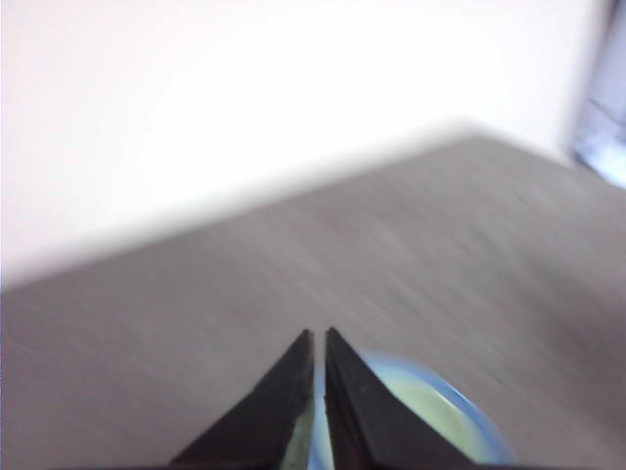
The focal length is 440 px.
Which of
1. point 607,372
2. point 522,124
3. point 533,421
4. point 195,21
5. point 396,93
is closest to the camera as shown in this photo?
point 533,421

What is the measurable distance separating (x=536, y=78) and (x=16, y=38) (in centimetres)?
106.3

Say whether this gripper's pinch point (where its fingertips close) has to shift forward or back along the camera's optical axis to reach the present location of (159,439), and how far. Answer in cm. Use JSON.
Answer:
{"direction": "forward", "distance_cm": 32.3}

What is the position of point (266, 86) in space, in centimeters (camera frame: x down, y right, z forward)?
(-25.2, -9.1, 75.3)

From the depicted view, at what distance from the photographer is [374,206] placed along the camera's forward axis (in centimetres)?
84.0

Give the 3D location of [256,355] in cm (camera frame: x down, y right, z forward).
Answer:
(14.5, -7.7, 53.7)

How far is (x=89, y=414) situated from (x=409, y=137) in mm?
809

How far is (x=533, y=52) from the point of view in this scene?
104.0cm

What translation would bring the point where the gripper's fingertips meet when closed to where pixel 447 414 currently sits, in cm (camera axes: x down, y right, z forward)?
(15.9, 13.3, 34.8)

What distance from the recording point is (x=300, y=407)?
9.0 cm

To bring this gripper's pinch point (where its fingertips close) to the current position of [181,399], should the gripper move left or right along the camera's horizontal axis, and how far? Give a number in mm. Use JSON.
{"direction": "left", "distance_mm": 151}

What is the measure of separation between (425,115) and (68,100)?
0.703 meters

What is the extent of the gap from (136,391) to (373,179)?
1.997 feet

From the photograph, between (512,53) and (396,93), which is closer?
(396,93)

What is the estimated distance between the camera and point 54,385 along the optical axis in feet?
1.617

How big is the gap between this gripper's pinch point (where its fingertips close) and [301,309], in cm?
48.7

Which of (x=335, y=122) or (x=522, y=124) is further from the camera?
(x=522, y=124)

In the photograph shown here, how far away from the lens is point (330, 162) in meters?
0.922

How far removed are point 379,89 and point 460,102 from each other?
0.801 ft

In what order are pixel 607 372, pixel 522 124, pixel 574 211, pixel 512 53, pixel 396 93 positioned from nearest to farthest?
pixel 607 372, pixel 574 211, pixel 396 93, pixel 512 53, pixel 522 124

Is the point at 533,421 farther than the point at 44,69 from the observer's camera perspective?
No

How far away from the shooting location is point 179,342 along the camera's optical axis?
0.550 meters

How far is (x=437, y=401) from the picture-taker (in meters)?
0.484

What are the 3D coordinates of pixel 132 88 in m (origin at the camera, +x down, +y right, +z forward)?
(-0.208, -0.265, 0.631)

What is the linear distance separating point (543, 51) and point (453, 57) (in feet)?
0.895

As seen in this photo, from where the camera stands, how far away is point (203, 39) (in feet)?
2.144

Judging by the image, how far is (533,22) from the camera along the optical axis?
0.993 m
